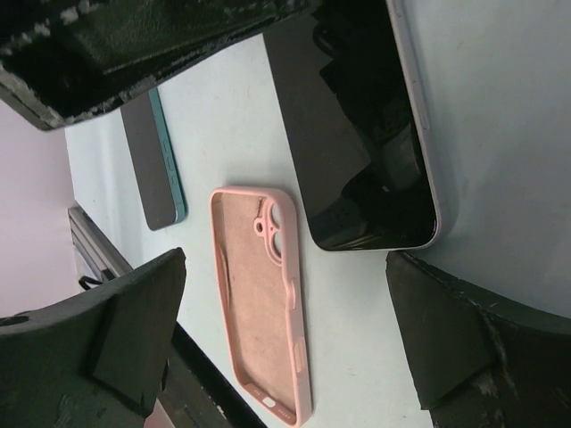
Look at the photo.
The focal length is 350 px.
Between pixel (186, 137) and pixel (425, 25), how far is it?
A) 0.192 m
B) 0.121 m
A
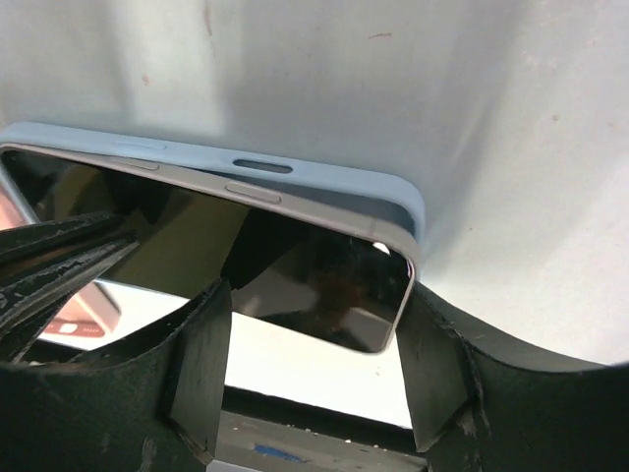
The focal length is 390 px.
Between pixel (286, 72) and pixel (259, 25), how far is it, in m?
0.013 m
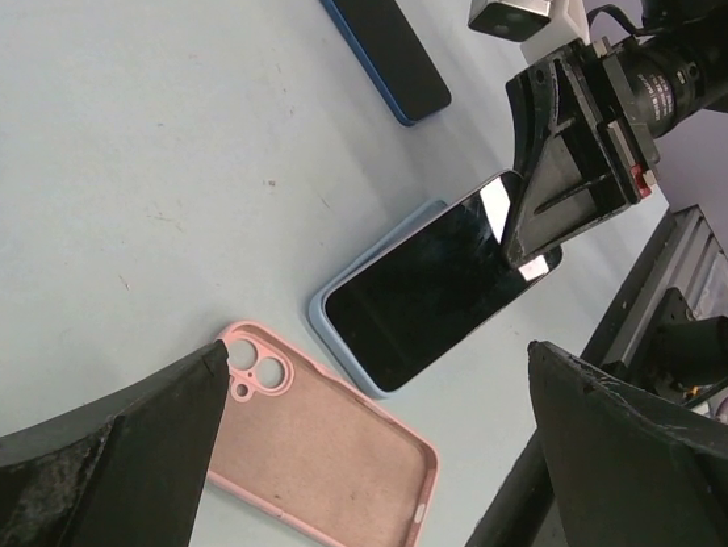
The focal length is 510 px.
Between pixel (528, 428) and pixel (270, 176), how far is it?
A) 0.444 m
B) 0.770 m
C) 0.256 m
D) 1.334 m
C
